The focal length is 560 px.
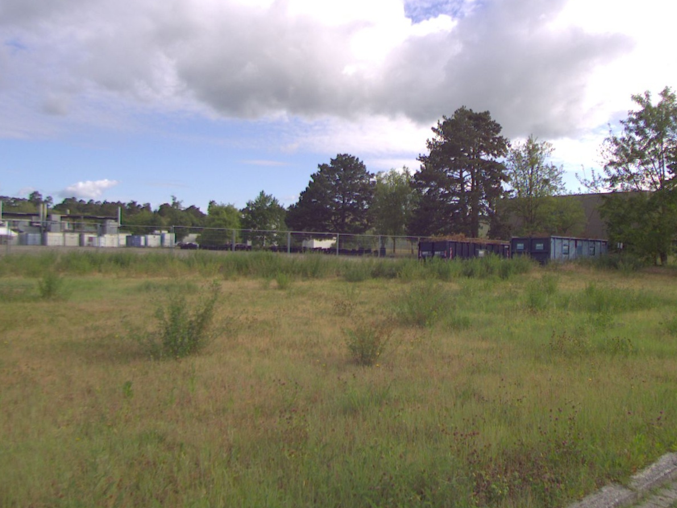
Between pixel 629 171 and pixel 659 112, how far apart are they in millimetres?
3818

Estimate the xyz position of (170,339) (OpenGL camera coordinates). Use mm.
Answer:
(-2120, -1052, -7347)

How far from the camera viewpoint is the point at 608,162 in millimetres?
32428

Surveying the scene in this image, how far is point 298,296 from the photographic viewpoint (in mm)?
14576

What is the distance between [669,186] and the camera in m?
27.5

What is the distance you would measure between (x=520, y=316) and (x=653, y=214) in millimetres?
25108

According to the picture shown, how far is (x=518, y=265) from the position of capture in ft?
79.0

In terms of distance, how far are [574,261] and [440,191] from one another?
43044mm

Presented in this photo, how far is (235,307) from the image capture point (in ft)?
38.7

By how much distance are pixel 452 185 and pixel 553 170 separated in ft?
38.4

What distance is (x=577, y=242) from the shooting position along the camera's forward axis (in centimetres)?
3012

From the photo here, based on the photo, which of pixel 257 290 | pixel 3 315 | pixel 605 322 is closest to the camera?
pixel 605 322

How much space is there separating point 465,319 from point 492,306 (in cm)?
214

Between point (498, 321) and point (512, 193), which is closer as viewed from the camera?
point (498, 321)

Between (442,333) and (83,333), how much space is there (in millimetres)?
5598

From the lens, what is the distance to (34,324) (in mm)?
9730

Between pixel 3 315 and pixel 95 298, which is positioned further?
pixel 95 298

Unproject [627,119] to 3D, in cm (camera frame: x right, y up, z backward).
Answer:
(1716, 768, -3233)

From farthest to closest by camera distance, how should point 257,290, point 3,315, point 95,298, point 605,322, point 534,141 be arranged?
point 534,141 → point 257,290 → point 95,298 → point 3,315 → point 605,322

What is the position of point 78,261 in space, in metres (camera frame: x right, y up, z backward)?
(-9.09, -0.24, -20.44)

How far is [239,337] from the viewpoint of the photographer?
8516mm

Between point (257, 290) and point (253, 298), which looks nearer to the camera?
point (253, 298)

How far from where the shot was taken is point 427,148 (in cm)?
6975
